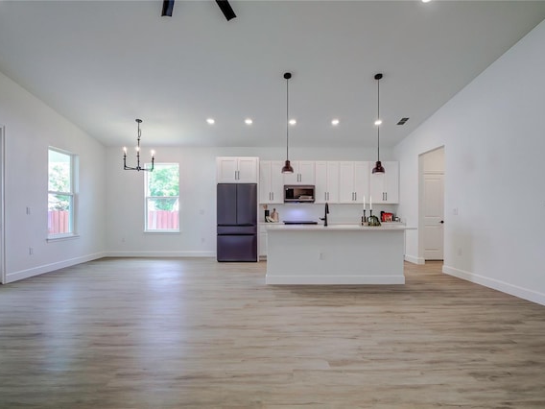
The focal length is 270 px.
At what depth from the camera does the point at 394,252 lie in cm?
430

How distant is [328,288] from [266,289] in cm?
94

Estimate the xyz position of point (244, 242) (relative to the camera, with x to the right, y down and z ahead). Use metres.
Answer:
(-0.66, 0.88, 6.27)

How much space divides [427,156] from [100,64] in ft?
22.0

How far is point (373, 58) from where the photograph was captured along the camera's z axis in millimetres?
3939

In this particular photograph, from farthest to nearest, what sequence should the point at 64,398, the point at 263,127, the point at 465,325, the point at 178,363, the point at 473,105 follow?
the point at 263,127
the point at 473,105
the point at 465,325
the point at 178,363
the point at 64,398

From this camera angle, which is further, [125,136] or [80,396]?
[125,136]

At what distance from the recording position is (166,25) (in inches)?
134

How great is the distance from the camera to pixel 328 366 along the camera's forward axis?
203cm

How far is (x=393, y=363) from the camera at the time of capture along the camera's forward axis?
6.77 ft

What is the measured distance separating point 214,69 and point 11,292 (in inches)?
173

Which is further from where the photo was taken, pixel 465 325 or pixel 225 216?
pixel 225 216

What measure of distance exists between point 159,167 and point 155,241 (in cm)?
189

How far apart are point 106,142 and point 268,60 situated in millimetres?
4839

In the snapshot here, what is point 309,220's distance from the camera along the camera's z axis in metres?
6.88

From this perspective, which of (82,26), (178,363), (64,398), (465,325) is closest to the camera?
(64,398)

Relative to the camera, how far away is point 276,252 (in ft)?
14.2

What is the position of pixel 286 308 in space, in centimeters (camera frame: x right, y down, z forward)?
(17, 125, 323)

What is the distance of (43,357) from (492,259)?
552 centimetres

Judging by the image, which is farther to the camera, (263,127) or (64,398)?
(263,127)

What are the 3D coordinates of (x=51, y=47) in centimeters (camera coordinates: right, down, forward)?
(-303, -215, 368)

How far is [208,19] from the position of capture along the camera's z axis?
11.0ft

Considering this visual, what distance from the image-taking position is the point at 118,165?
6.82 meters
